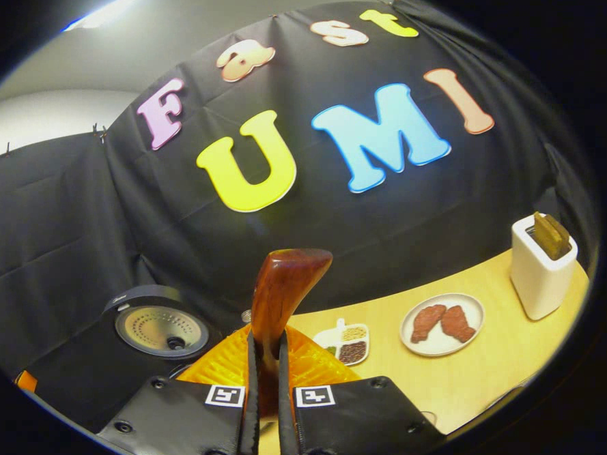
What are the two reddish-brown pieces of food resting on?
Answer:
They are resting on a round white plate.
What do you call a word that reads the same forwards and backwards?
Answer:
A palindrome
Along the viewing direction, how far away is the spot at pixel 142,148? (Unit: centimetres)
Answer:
76.8 cm.
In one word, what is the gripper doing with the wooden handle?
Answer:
Holding
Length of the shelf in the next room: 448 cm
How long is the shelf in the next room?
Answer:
448 cm
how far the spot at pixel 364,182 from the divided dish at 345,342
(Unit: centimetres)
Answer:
51.6 cm.
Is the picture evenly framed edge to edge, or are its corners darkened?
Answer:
The corners are dark
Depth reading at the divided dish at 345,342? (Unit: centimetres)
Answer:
49.3 cm.
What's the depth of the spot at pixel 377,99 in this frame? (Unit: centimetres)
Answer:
56.0 cm.
